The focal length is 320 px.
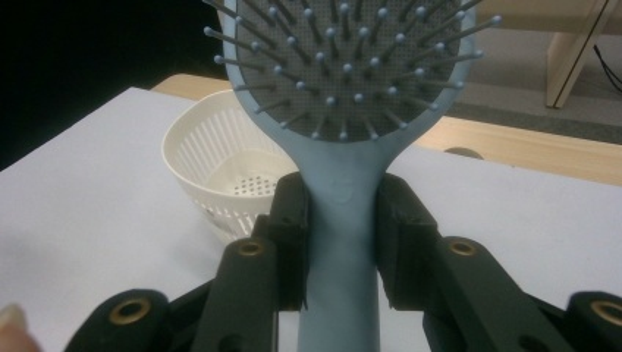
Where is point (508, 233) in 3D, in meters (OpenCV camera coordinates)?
(0.173, 0.051, 0.277)

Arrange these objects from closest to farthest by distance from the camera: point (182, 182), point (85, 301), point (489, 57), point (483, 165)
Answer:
point (182, 182) → point (85, 301) → point (483, 165) → point (489, 57)

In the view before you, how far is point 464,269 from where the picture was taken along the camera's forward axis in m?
0.062

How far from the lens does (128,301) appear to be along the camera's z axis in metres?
0.059

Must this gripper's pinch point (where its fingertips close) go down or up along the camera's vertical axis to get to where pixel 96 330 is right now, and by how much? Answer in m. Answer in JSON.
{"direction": "down", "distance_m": 0.019}

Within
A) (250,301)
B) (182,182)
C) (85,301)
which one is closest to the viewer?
(250,301)

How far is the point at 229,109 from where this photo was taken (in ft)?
1.039

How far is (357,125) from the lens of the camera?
8.5 cm

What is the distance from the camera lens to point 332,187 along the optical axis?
0.292ft

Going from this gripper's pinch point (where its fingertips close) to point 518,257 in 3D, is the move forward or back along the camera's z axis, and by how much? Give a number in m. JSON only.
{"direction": "forward", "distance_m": 0.148}

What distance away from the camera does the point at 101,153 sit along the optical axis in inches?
17.33

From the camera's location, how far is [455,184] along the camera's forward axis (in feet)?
1.064

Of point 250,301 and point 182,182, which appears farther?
point 182,182

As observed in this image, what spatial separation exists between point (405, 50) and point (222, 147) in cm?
27.7

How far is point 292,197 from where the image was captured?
0.287 ft

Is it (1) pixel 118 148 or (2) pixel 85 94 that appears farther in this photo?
(2) pixel 85 94

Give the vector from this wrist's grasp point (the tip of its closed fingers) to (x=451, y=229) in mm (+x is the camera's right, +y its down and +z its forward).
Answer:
(118, 42, 175)

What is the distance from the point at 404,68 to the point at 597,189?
33.3cm

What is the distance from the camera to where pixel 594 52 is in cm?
162.2

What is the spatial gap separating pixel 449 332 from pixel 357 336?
33 mm

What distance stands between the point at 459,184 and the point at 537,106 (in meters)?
1.407

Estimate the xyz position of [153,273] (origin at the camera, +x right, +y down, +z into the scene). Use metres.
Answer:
(-0.145, 0.090, 0.293)

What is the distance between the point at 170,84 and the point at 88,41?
0.608 meters

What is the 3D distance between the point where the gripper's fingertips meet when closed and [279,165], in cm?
23.8

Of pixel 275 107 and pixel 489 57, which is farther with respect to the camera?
pixel 489 57

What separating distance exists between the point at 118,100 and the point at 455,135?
0.539 m

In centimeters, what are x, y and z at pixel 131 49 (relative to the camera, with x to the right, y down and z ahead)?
(-64.4, -45.6, 113.7)
